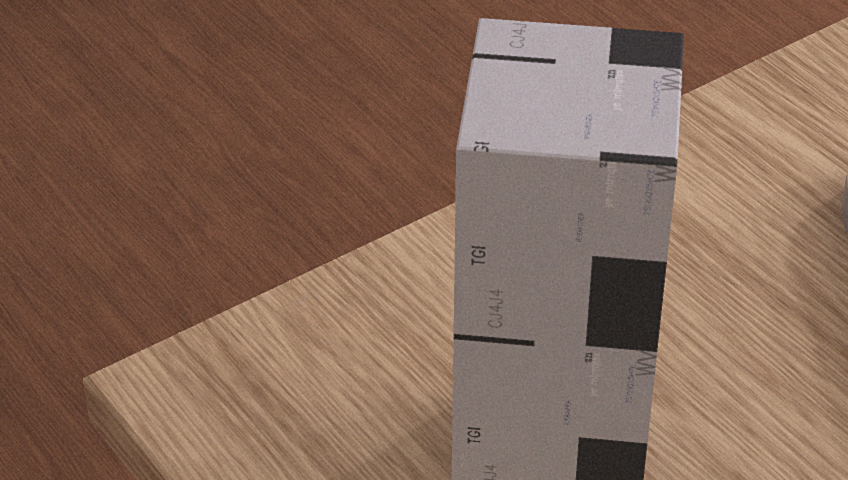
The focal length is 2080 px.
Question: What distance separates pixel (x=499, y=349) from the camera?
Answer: around 73.0 cm

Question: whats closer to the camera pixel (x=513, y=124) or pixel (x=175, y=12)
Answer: pixel (x=513, y=124)

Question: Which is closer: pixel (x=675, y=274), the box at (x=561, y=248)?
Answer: the box at (x=561, y=248)

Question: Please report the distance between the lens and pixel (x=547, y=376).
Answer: around 73.6 cm

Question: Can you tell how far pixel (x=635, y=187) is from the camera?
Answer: around 67.3 cm

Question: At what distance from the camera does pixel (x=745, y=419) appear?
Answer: around 83.9 cm

